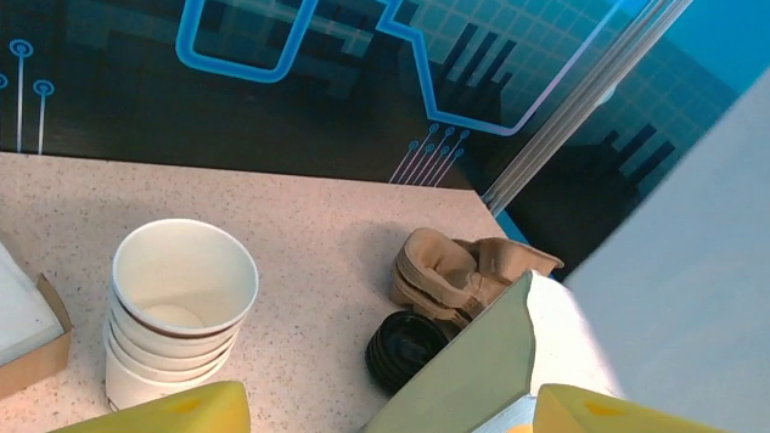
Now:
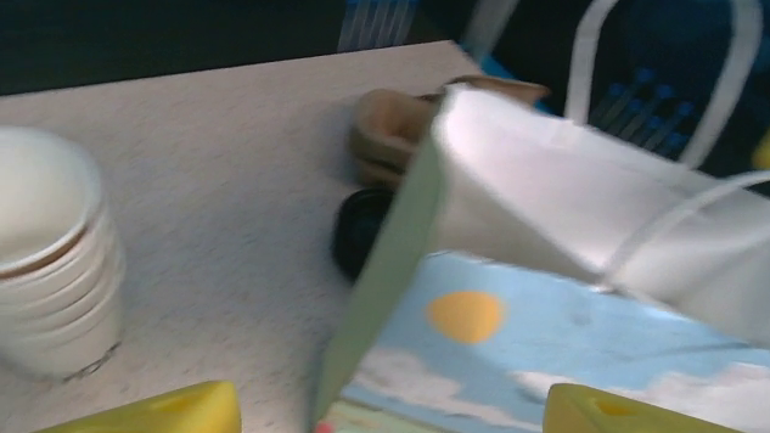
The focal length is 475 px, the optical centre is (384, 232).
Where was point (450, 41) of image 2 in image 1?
[474, 192]
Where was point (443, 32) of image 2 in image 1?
[470, 183]
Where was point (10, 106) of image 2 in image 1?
[125, 170]
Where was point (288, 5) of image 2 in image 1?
[362, 140]
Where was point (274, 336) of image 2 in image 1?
[308, 423]
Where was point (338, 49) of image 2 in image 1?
[390, 180]
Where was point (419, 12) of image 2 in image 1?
[457, 166]
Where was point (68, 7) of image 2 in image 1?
[203, 109]
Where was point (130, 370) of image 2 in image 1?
hidden
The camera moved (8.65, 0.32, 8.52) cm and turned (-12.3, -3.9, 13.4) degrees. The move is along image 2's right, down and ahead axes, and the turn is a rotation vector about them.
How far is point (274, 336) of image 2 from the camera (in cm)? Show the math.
Same point in image 1: (308, 423)
Lens distortion: small
Corrected for the turn = (308, 423) rotated by (12.3, 3.9, -13.4) degrees = (376, 320)
Shift in x = 376 − 274 = 102 px
Pixels from centre = 376 − 384 = -8 px
Depth = (focal length × move right − pixels from centre × move ahead) / shift = (475 × 8.65 − (-8) × 8.52) / 102 = (4108.75 − (-68.16)) / 102 = 4176.91 / 102 = 41.0 cm
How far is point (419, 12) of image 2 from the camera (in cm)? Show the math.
Same point in image 1: (457, 166)
Lens distortion: small
Corrected for the turn = (457, 166) rotated by (12.3, 3.9, -13.4) degrees = (465, 36)
Shift in x = 465 − 419 = 46 px
Pixels from centre = 465 − 384 = 81 px
Depth = (focal length × move right − pixels from centre × move ahead) / shift = (475 × 8.65 − 81 × 8.52) / 46 = (4108.75 − 690.12) / 46 = 3418.63 / 46 = 74.3 cm
